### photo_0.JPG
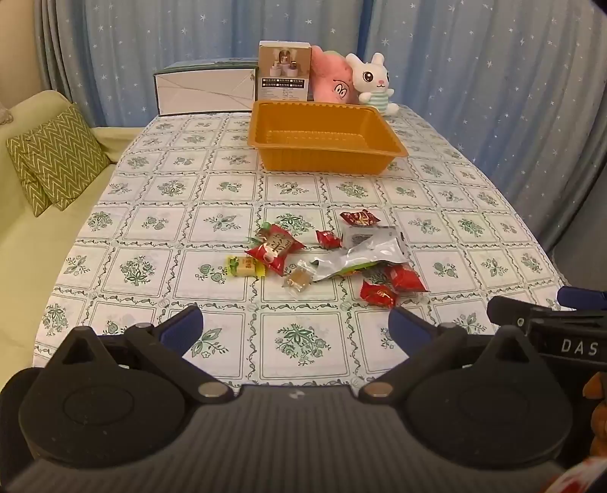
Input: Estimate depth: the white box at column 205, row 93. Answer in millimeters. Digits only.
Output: 630
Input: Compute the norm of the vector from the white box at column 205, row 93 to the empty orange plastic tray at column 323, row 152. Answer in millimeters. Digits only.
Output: 408
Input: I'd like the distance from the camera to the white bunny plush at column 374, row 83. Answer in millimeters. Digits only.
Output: 637
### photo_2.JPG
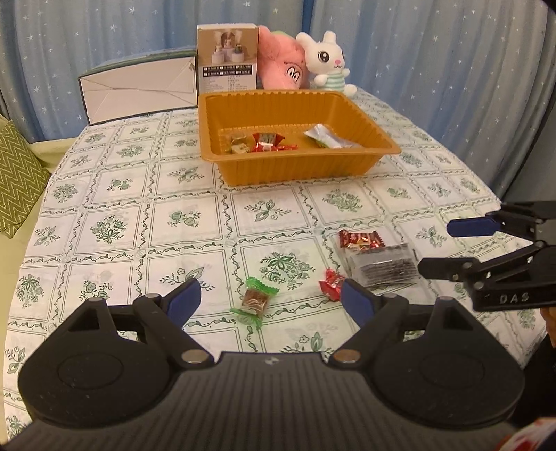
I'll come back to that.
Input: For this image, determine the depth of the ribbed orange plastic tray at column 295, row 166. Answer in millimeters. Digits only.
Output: 324
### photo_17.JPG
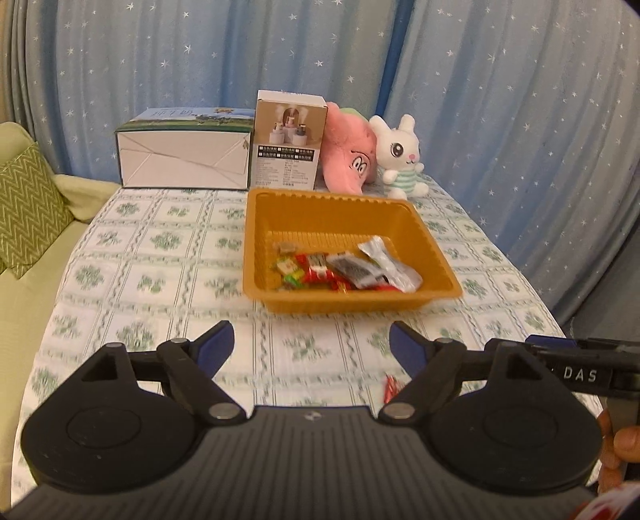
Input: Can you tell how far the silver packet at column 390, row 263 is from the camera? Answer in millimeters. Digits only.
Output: 420
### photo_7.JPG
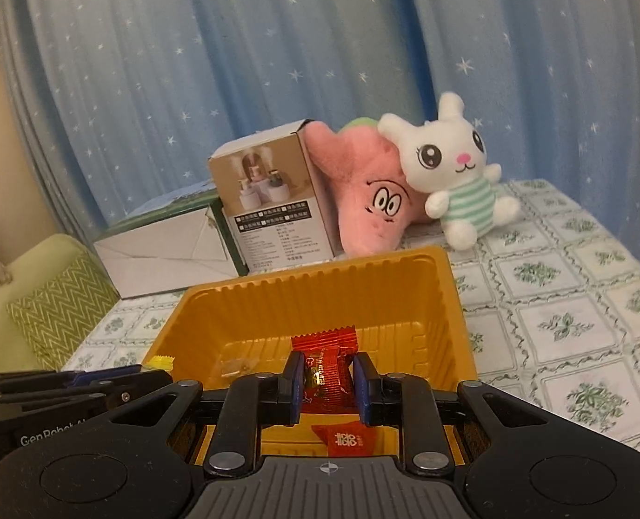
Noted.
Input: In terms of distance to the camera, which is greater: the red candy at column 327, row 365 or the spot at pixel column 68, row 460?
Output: red candy at column 327, row 365
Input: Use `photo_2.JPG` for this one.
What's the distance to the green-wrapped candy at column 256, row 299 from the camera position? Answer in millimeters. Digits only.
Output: 215
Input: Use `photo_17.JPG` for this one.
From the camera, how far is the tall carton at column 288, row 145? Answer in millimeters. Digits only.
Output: 544
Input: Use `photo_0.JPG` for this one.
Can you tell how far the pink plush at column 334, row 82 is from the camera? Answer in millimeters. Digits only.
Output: 664
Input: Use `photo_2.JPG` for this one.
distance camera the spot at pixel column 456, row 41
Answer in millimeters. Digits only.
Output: 595
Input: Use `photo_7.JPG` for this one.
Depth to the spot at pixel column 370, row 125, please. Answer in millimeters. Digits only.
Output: 447
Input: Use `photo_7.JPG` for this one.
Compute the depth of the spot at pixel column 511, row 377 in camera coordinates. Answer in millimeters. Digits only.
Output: 231
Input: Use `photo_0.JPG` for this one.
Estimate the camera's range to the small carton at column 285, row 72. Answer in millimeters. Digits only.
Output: 630
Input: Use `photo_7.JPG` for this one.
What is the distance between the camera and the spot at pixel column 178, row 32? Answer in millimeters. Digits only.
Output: 654
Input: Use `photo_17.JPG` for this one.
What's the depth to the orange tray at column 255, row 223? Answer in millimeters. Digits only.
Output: 381
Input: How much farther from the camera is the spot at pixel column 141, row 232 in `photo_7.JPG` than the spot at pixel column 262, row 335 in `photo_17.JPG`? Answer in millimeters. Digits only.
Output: 161
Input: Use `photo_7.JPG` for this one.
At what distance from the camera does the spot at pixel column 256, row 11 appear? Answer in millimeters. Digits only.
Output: 577
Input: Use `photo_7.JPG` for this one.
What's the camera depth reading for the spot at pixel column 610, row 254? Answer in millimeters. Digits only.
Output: 295
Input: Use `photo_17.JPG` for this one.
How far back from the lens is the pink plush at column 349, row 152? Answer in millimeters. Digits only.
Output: 584
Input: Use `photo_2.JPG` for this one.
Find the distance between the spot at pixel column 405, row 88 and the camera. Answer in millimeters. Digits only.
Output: 793
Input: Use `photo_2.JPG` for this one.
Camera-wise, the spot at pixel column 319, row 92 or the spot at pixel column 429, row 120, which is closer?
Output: spot at pixel column 319, row 92
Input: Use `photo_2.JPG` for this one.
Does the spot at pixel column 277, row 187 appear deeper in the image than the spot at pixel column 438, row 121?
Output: Nope
